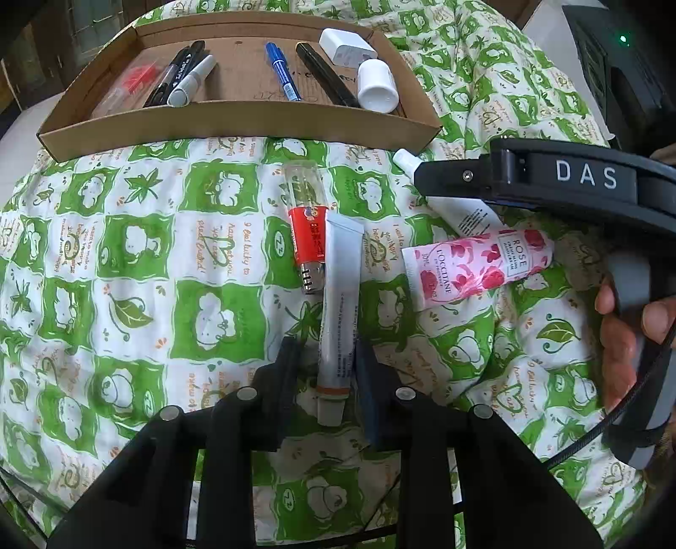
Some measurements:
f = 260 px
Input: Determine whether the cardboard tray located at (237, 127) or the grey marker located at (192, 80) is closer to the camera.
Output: The grey marker
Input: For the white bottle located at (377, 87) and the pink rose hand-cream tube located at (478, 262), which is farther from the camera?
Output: The white bottle
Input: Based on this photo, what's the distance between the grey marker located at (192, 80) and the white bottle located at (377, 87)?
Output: ~13.1 centimetres
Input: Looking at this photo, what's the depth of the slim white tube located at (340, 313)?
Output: ~10.9 centimetres
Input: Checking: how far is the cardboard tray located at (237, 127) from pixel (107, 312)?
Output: ~12.9 centimetres
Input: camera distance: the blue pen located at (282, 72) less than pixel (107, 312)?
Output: No
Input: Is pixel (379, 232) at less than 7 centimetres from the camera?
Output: No
